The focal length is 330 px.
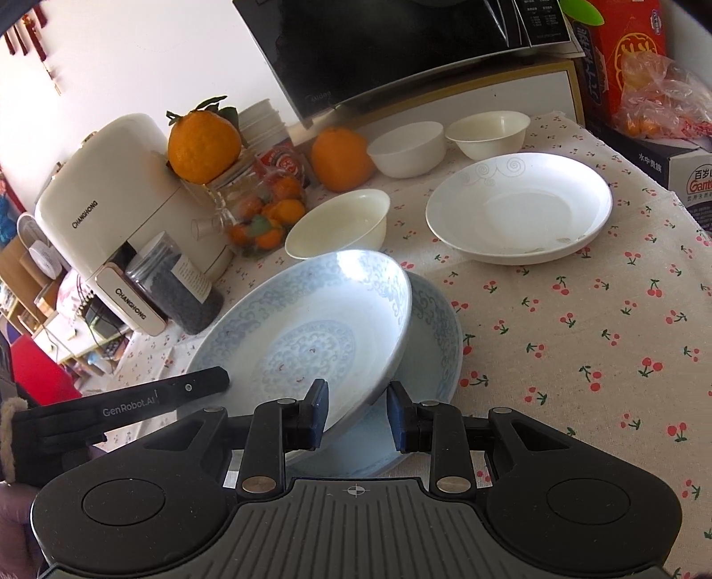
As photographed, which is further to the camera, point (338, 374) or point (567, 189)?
point (567, 189)

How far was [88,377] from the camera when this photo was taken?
133.7 cm

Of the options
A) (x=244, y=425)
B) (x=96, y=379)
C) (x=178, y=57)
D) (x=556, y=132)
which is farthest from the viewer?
(x=96, y=379)

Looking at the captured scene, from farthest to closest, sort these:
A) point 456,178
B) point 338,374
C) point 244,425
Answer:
point 456,178 → point 338,374 → point 244,425

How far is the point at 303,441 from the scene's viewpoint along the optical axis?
0.301ft

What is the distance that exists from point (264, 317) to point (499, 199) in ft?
0.848

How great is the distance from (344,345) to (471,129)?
375 millimetres

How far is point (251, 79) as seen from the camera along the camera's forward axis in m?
0.627

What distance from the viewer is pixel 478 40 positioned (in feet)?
1.104

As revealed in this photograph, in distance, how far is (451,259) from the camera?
11.13 inches

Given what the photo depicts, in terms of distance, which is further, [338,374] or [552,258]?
[552,258]

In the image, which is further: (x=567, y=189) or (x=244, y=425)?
(x=567, y=189)

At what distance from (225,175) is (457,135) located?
310 millimetres

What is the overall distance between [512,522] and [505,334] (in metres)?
0.181

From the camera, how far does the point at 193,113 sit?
334 mm

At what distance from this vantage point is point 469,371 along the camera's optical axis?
20.2cm

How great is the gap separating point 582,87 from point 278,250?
2.539ft

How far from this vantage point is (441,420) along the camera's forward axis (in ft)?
0.278

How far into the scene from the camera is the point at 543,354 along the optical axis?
184mm

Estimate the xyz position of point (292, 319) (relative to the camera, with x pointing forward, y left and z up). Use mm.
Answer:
(233, 46, -8)

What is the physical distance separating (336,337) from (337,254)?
0.058 meters

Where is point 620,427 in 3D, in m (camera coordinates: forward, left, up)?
(0.130, -0.143, -0.065)

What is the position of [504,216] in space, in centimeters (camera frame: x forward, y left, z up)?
(29.0, -14.2, 8.8)
